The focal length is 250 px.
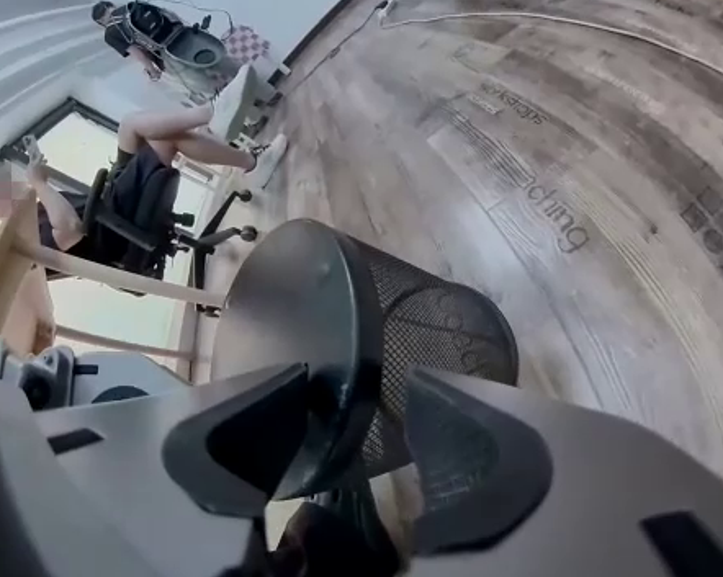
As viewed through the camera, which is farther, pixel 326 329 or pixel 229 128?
pixel 229 128

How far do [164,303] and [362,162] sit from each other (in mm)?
1484

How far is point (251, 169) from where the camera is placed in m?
1.01

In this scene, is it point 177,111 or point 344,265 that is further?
point 177,111

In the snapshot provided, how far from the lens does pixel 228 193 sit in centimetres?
145.9

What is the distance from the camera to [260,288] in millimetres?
160

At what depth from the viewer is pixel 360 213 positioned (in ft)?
1.78

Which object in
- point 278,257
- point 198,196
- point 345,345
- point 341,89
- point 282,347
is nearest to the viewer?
point 345,345

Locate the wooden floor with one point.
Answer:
(684, 167)

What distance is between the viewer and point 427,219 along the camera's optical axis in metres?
0.42

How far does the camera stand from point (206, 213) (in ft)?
5.37

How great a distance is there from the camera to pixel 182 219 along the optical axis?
0.97m

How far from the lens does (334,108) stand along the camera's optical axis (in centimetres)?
83.3

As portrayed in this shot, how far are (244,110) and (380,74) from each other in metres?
0.51

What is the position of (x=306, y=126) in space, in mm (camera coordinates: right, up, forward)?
(-255, 740, 973)

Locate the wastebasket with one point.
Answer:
(422, 329)

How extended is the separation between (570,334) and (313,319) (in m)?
0.29

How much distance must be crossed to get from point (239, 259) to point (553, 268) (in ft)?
3.55

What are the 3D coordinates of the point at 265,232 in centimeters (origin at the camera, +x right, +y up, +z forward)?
(-36.8, 20.7, 89.2)
